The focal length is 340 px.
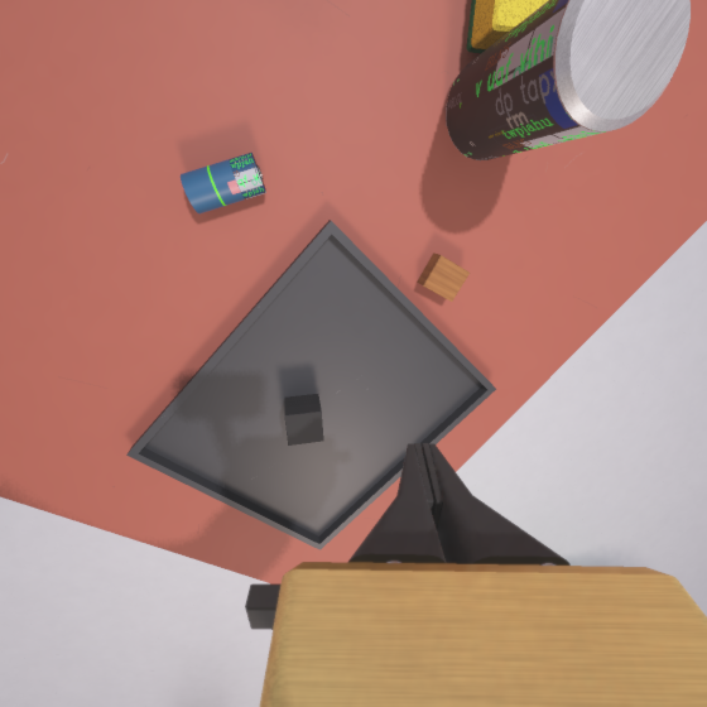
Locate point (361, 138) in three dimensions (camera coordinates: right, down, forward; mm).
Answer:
(6, -159, 252)

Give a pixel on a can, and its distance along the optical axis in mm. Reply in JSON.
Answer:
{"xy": [567, 75], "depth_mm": 151}

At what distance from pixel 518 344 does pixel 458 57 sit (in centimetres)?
24.6

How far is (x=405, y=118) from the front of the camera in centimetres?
25.2

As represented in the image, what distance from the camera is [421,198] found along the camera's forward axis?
0.276 m

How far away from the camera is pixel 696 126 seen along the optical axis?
11.55 inches

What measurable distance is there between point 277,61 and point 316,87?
0.029 meters

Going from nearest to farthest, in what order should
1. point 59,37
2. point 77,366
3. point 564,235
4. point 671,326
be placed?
point 59,37 < point 77,366 < point 564,235 < point 671,326

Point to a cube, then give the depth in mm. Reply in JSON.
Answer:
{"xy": [303, 419], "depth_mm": 296}

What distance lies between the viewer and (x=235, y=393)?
31.0 centimetres

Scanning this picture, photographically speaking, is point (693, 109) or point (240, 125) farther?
point (693, 109)

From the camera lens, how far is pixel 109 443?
310 mm

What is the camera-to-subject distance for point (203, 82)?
0.223m

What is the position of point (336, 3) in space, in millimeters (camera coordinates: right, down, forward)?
(-11, -226, 220)

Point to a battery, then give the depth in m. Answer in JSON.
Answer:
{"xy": [224, 183], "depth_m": 0.225}

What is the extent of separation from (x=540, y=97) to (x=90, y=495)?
46.2cm

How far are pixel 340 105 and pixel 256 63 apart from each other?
2.32 inches

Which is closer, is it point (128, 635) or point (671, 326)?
point (671, 326)

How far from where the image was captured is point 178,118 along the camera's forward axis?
228mm

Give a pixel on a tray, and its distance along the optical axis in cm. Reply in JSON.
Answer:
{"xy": [333, 356], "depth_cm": 31.3}

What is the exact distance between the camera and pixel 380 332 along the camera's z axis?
312 mm

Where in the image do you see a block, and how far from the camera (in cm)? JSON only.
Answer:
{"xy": [443, 277], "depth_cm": 28.8}
